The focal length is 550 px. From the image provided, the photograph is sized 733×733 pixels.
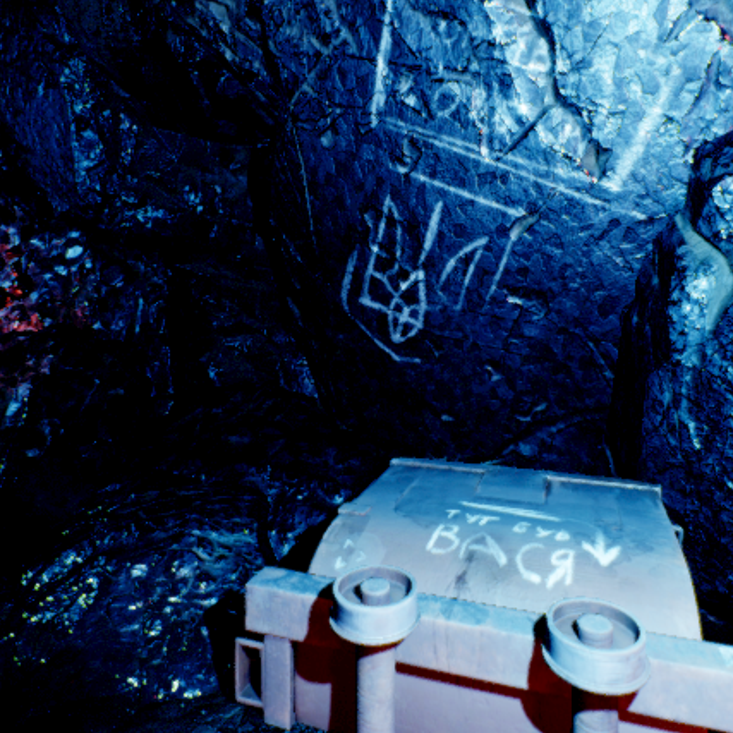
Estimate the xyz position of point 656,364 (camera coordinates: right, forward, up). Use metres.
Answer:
(1.34, 2.44, 0.01)

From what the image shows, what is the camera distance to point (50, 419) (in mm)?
3912

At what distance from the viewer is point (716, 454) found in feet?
7.51

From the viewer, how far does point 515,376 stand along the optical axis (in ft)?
10.4

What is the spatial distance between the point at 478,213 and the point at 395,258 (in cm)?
56

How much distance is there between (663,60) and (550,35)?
471mm

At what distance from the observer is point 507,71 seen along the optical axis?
2259mm

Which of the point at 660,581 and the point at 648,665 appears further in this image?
the point at 660,581

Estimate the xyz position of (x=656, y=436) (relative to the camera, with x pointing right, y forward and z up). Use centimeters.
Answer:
(138, 254, -32)

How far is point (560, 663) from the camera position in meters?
1.53

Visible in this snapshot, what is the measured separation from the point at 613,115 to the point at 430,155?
87 centimetres

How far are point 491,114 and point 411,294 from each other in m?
1.10

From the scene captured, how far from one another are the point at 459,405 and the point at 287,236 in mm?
1536

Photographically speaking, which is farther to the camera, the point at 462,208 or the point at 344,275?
the point at 344,275

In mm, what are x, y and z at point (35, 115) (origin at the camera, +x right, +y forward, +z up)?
(-2855, 4803, 2201)

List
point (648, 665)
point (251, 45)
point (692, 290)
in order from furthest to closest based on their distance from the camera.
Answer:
point (251, 45) → point (692, 290) → point (648, 665)

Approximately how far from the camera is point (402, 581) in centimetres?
188

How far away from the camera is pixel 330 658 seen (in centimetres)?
205

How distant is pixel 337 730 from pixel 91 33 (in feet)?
13.8

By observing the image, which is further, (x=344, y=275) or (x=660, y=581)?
(x=344, y=275)

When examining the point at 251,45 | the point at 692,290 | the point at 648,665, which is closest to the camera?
the point at 648,665

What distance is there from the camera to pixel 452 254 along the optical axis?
2.88 m

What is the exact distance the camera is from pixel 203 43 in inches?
114
